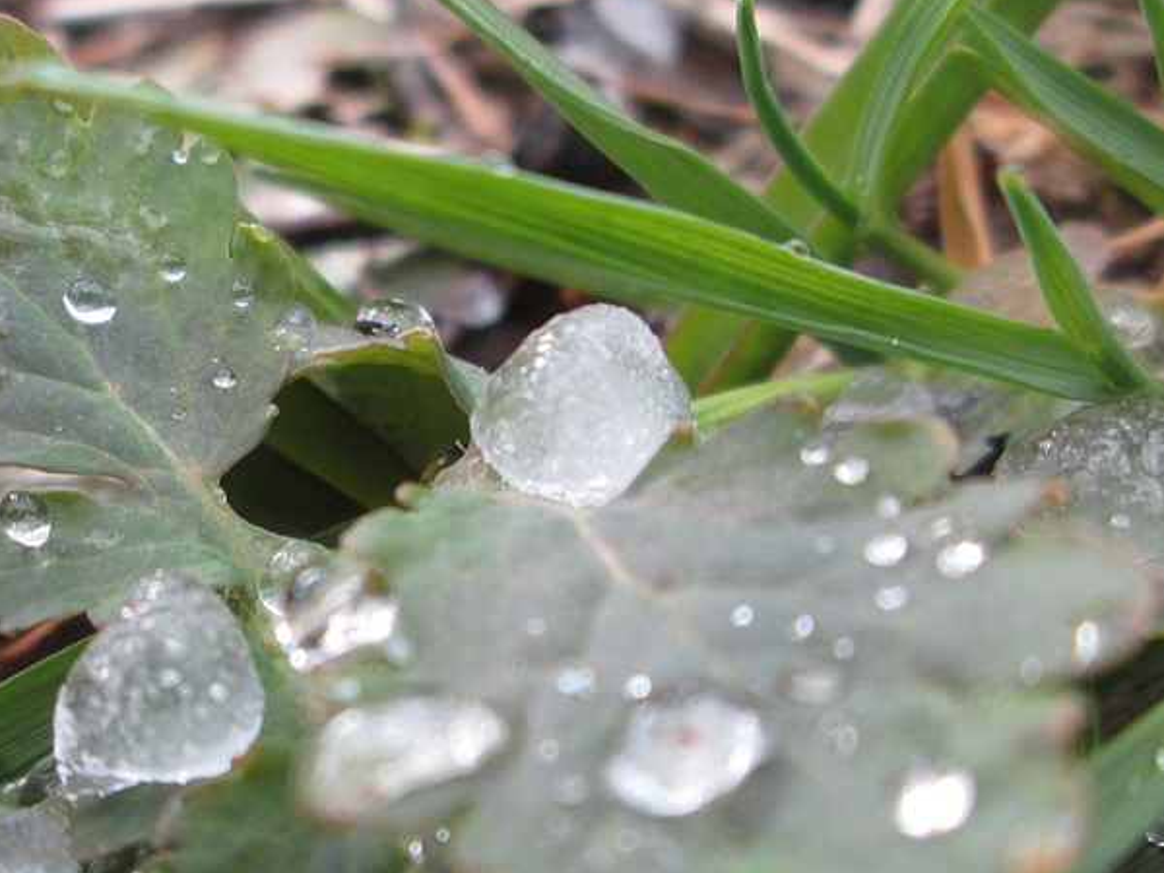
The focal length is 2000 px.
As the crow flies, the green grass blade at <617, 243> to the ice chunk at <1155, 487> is 1.9 cm.
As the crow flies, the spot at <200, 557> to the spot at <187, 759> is 0.9 cm.
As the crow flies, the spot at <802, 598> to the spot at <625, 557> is 0.5 cm.
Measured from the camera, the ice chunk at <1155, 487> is 6.4 cm away.
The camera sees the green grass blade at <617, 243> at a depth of 6.3 cm.
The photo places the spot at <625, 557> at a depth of 5.3 cm.
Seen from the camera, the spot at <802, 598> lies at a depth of 5.1 cm.
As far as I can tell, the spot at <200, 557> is 6.3 cm from the camera.
